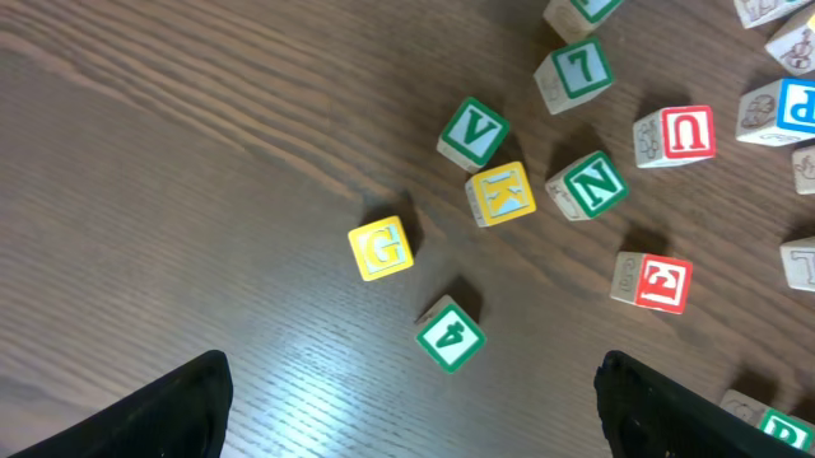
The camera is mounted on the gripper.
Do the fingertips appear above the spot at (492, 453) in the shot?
yes
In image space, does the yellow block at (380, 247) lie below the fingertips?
no
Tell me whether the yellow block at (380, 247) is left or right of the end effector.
left
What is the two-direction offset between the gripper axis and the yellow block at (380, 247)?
left by 17 mm; down by 39 mm
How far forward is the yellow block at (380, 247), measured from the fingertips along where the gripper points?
about 134 mm
